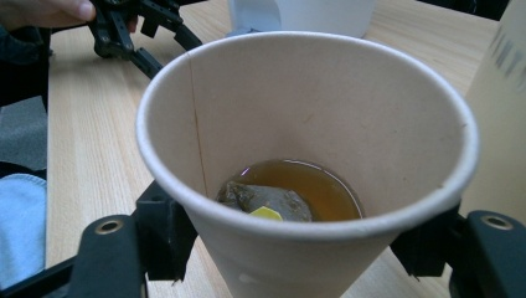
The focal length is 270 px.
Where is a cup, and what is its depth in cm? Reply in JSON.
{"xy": [336, 16], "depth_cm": 30.1}
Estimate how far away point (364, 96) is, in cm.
9.3
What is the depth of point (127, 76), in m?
0.33
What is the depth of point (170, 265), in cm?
7.1
